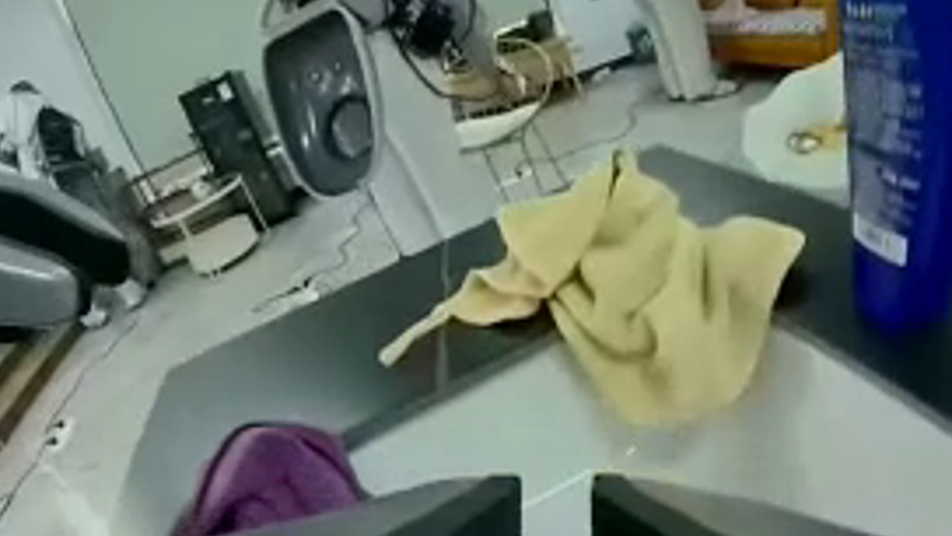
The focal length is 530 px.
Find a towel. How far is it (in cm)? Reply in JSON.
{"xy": [663, 306], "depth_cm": 27.1}
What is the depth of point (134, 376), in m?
2.163
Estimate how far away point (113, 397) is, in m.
2.043
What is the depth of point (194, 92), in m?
3.105
